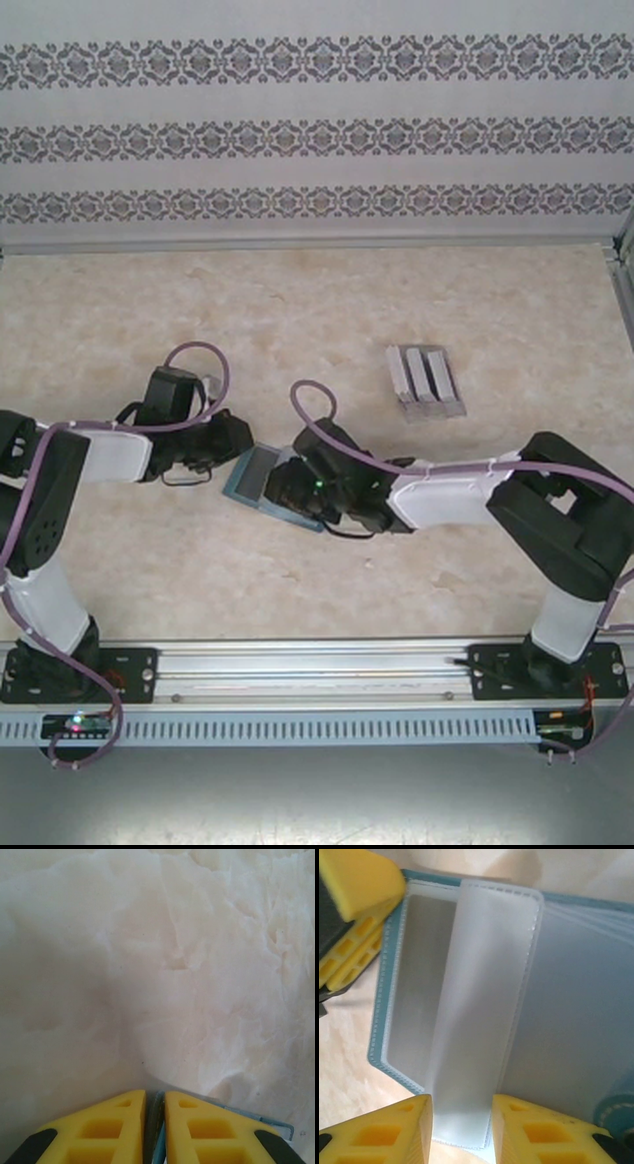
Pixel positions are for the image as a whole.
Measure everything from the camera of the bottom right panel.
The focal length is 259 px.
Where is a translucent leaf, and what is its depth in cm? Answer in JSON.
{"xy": [474, 1000], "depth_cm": 9.4}
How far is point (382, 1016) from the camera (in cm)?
13.6
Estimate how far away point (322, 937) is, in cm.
9.2
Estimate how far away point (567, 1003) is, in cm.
7.8
